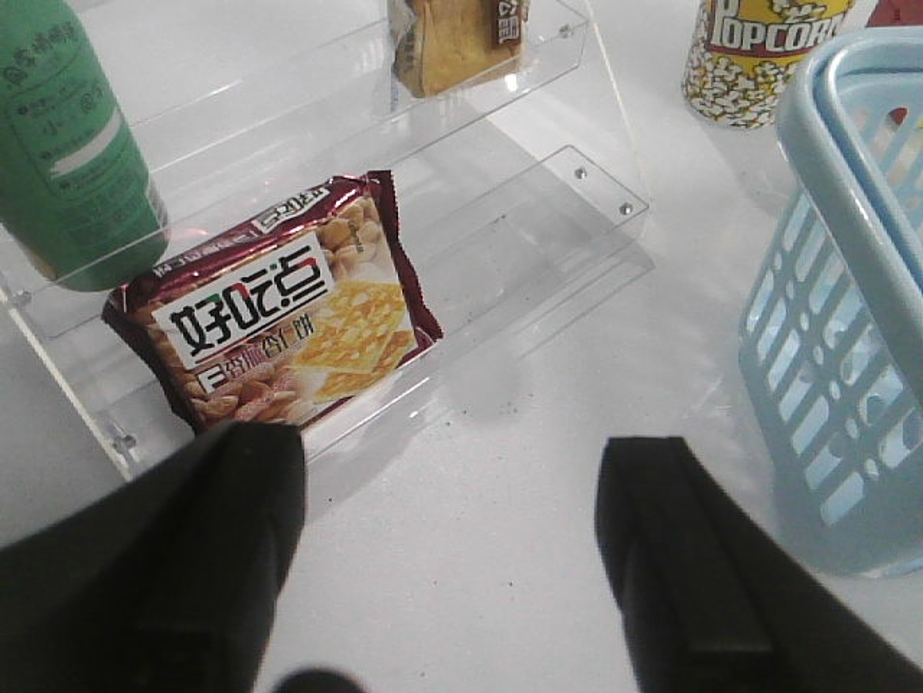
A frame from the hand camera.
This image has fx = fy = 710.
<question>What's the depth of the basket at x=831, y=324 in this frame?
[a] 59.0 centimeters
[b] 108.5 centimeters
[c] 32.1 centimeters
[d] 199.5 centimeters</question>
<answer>[c] 32.1 centimeters</answer>
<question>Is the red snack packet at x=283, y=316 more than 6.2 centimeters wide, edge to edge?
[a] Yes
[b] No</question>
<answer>[a] Yes</answer>
